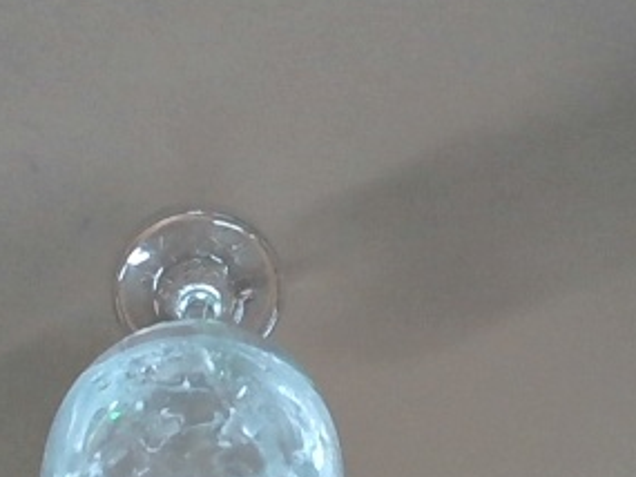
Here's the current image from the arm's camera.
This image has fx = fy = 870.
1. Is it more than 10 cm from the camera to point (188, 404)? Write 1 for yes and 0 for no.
1
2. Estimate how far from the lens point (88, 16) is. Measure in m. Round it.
Its depth is about 0.33 m.
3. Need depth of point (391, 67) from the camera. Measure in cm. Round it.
Roughly 35 cm from the viewpoint.
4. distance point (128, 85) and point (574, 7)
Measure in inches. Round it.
It comes to 7 in.
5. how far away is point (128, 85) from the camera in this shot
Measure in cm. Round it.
I'd say 34 cm.
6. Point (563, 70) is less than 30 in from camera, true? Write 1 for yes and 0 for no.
1
